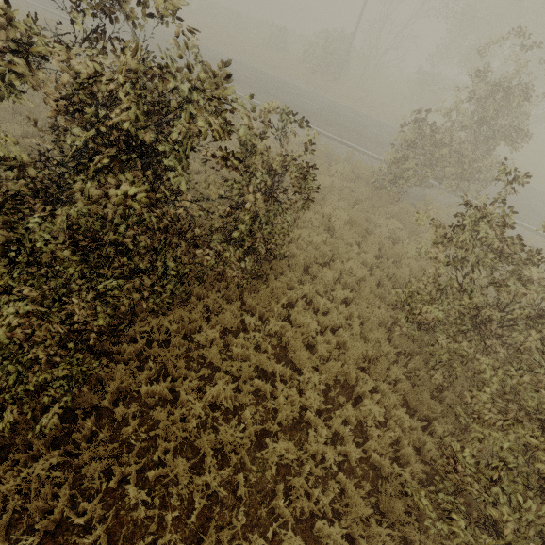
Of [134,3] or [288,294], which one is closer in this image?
[288,294]

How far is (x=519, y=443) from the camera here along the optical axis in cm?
426

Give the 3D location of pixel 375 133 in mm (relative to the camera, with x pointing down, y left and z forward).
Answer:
(-8571, -6373, 18280)

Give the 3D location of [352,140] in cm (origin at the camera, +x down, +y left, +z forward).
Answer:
(-734, -446, 1659)

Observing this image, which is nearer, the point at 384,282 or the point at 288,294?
the point at 288,294

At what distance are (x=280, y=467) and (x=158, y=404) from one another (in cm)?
239

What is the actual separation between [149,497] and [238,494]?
131 centimetres

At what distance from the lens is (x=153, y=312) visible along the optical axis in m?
6.75

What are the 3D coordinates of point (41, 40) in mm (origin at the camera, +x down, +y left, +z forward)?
(-2073, 2058, 2702)

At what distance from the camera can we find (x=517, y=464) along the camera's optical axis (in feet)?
11.6

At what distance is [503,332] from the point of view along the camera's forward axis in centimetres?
598

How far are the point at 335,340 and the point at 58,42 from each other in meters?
6.46

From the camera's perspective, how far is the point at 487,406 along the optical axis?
4.74 m

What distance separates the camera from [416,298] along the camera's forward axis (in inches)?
246

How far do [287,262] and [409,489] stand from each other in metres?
5.51

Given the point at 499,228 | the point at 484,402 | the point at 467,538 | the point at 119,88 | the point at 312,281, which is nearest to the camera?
the point at 119,88

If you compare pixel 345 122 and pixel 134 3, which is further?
pixel 134 3

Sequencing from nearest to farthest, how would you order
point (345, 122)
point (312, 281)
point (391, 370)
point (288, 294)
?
1. point (391, 370)
2. point (288, 294)
3. point (312, 281)
4. point (345, 122)

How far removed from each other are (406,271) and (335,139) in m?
10.1

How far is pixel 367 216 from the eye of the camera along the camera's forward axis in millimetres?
11470

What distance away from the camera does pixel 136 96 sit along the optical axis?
3211mm

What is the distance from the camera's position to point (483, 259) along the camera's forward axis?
223 inches
